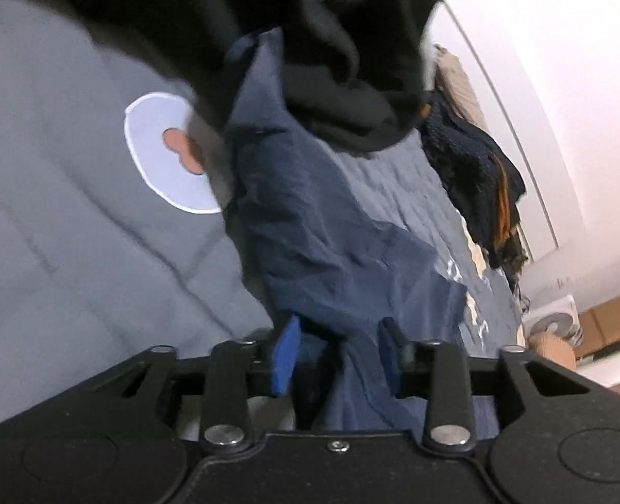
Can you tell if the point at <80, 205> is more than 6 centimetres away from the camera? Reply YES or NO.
YES
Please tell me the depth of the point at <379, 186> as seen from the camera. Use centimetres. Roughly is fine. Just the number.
37
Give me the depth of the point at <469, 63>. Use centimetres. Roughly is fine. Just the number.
149
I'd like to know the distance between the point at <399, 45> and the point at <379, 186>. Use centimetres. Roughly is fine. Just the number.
17
